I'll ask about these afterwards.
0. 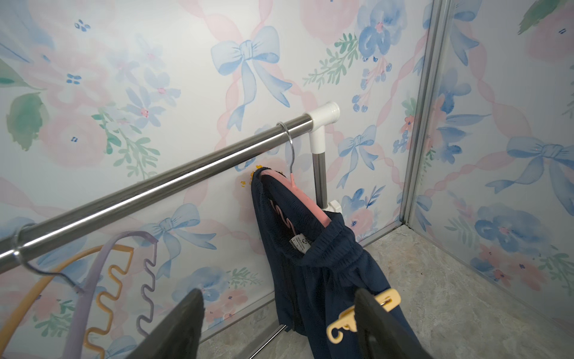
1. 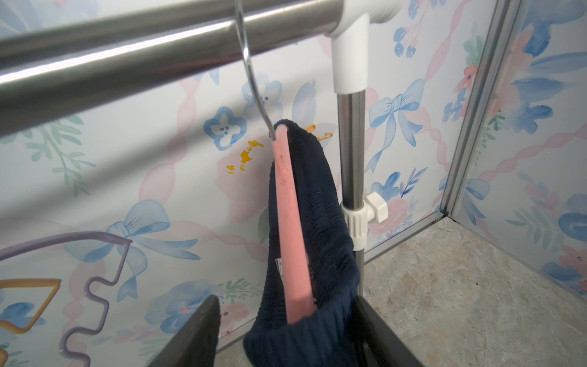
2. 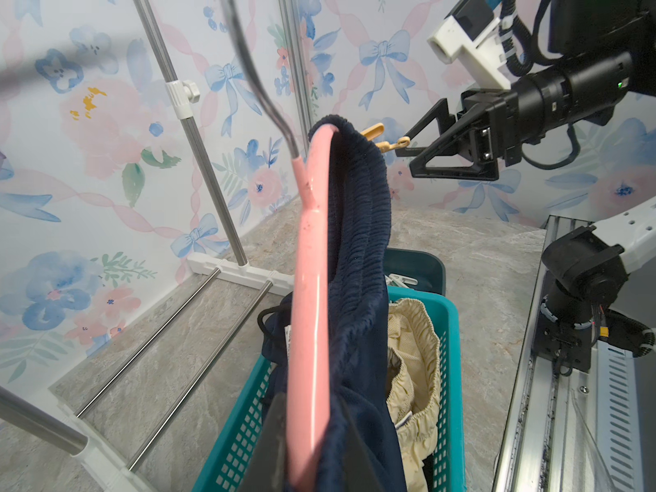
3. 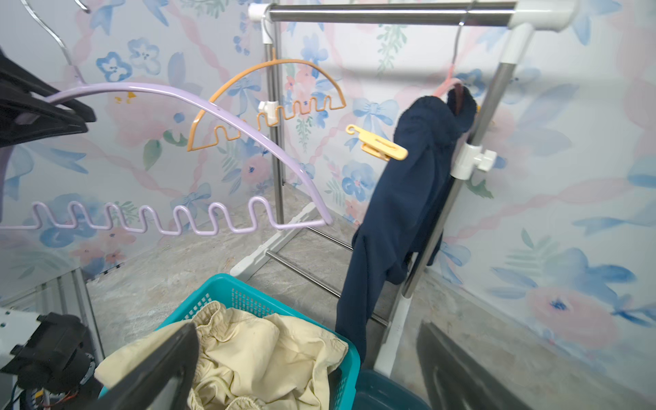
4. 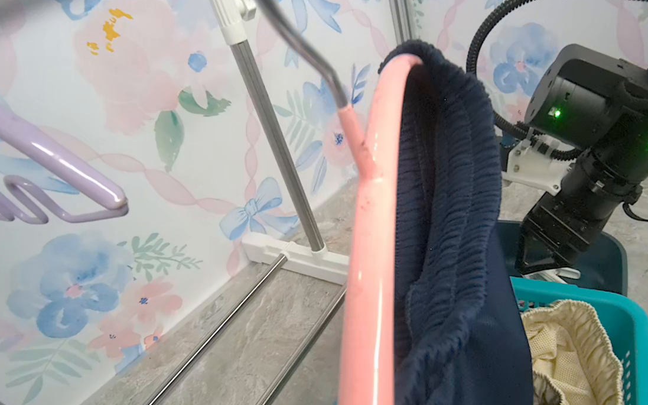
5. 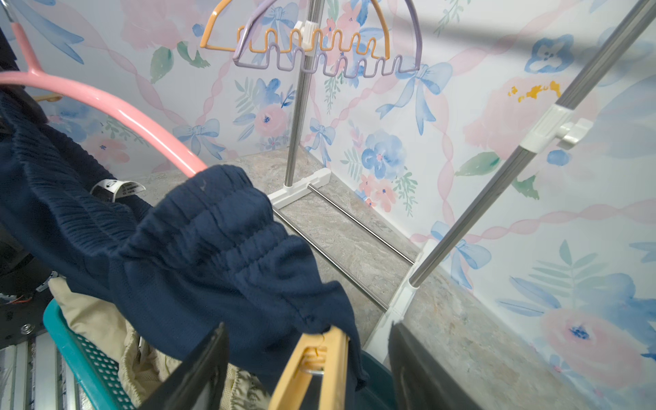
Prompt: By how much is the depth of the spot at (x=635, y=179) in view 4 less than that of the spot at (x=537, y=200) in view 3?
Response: 16.4 centimetres

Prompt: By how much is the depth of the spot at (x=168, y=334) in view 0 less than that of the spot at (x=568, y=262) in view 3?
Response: 41.8 centimetres

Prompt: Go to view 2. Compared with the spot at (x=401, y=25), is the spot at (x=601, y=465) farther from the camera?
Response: No

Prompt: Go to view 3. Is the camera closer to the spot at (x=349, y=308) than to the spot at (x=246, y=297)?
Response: Yes

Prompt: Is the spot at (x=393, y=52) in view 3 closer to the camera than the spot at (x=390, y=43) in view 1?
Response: No

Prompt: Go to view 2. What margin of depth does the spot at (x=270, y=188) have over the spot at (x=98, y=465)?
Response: Approx. 56.4 centimetres

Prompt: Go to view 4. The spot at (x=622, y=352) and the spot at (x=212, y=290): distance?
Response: Approx. 64.5 centimetres

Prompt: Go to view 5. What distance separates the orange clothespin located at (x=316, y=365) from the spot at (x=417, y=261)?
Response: Approx. 54.6 centimetres

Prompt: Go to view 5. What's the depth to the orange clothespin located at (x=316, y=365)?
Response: Approx. 10.5 centimetres

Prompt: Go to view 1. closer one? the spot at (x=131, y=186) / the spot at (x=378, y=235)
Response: The spot at (x=131, y=186)

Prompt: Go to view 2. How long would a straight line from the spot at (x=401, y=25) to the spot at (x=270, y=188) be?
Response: Approx. 54.3 centimetres

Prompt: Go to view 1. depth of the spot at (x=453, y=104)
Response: Approx. 49.9 centimetres

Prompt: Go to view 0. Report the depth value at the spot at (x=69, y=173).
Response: Approx. 35.6 centimetres

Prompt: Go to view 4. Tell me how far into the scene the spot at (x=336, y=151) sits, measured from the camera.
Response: Approx. 91.7 centimetres

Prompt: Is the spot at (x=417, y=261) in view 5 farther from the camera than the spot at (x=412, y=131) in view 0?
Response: No

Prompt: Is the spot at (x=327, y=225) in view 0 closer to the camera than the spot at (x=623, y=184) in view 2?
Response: Yes

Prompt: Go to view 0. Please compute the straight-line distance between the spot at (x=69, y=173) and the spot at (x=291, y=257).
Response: Approx. 41.3 centimetres

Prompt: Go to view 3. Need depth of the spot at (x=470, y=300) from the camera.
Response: Approx. 62.1 centimetres

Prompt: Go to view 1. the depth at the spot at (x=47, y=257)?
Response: Approx. 30.0 centimetres

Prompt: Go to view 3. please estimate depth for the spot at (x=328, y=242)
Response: Approx. 76.6 centimetres

